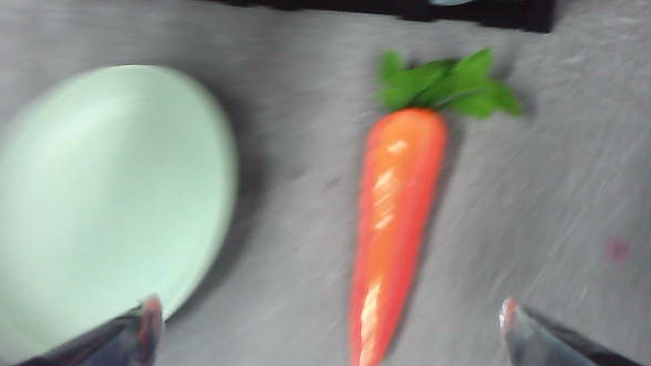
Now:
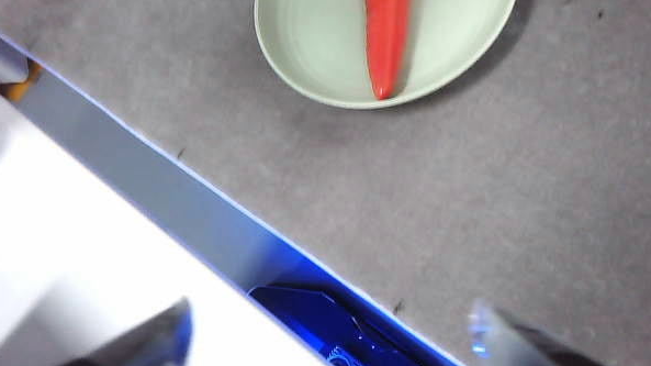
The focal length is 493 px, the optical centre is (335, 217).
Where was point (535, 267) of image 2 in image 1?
out of view
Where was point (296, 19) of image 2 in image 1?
[29, 259]
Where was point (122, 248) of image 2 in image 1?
out of view
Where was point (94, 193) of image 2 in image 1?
out of view
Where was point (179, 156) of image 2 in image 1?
out of view
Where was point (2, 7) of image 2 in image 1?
out of view
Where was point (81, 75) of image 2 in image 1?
out of view
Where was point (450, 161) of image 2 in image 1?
out of view
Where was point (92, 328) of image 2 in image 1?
out of view
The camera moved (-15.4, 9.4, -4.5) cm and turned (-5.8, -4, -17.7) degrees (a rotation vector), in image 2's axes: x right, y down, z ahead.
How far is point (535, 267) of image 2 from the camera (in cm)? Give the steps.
Match in image 1: out of view, so can't triangulate
Estimated depth: about 31.4 cm
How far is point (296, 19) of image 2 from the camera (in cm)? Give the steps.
Match in image 1: (29, 259)
Lens distortion: small
Without the rotation = (29, 259) rotated by (5.8, 4, 17.7) degrees = (82, 122)
Shift in x = 82 - 296 = -214 px
Pixels from centre = 82 - 335 = -253 px
Depth = (focal length * move right - pixels from centre * move ahead) / shift = (493 * (-15.4) - (-253) * (-4.5)) / (-214) = (-7592.2 - 1138.5) / (-214) = -8730.7 / (-214) = 40.8 cm
